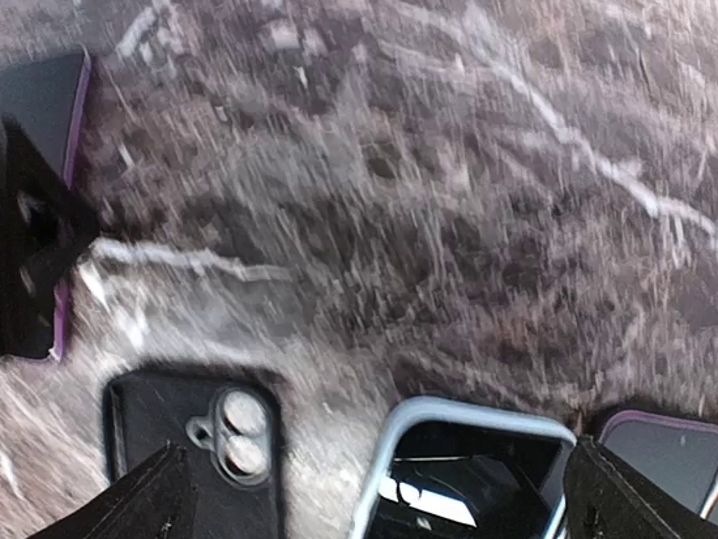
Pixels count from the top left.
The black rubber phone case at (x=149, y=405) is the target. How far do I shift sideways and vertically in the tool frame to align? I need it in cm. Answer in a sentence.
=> In the tool frame, pointing the fingers straight at the black rubber phone case at (x=149, y=405) calls for a shift of 9.3 centimeters to the left and 3.7 centimeters down.
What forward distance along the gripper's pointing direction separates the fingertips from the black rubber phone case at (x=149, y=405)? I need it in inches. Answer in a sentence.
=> Along the gripper's pointing direction, the black rubber phone case at (x=149, y=405) lies ahead of the fingertips by 2.0 inches.
